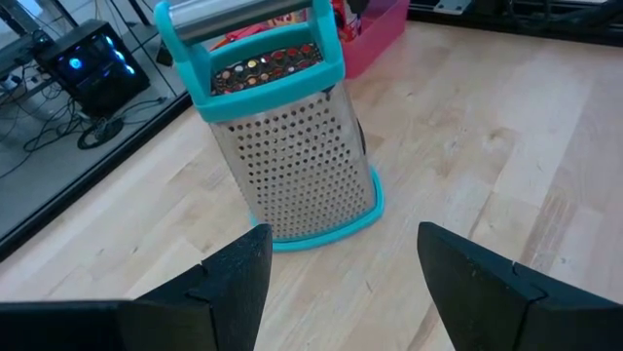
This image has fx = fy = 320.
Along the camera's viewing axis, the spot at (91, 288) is 0.4 meters out.
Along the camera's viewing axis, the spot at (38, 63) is 1.9 meters out.
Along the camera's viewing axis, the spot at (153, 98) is 2.2 meters out.
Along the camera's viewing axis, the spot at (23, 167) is 2.0 meters out.
